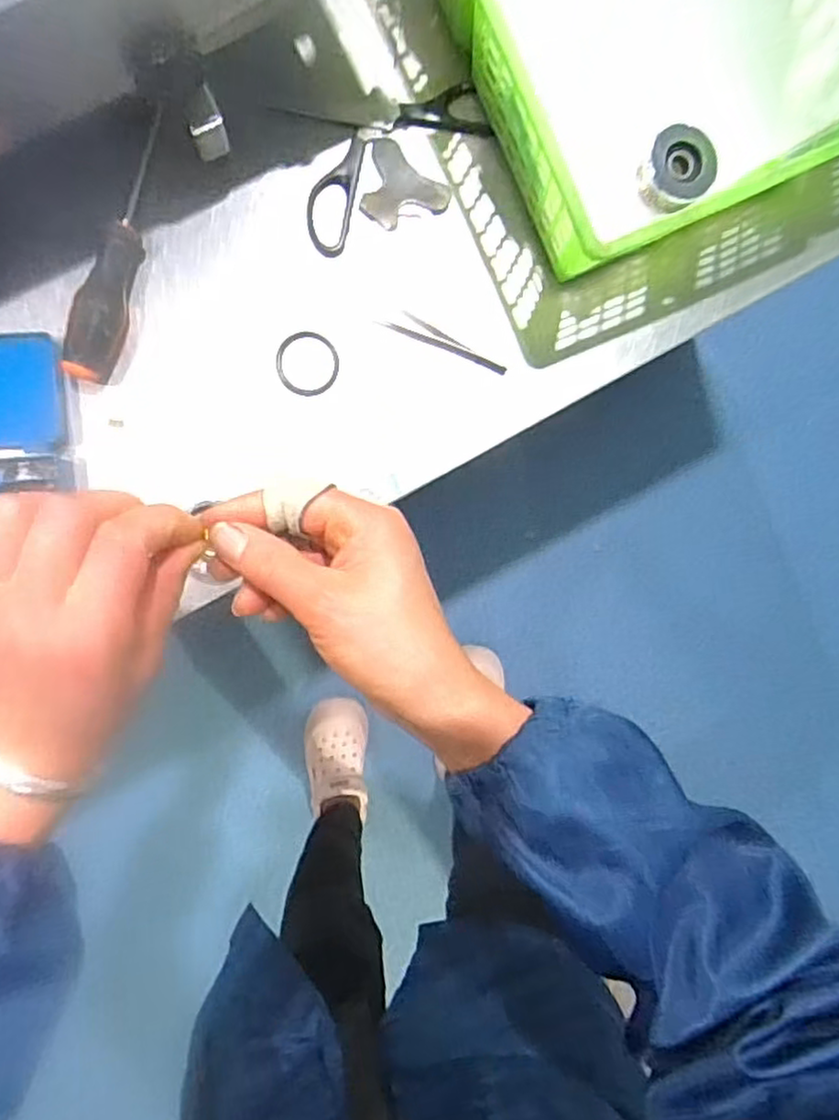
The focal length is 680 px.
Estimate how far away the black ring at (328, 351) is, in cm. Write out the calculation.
Edges: (307, 330), (307, 398)
Physical size ~ 4.5 cm
Size in pixels = 398 - 330 = 68 px
Distance from the camera = focal length * physical size / size in pixels = 680 * 4.5 / 68 = 45.0 cm
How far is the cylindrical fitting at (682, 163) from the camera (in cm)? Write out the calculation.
Edges: (675, 124), (675, 212)
Physical size ~ 5.8 cm
Size in pixels = 212 - 124 = 88 px
Distance from the camera = focal length * physical size / size in pixels = 680 * 5.8 / 88 = 44.8 cm
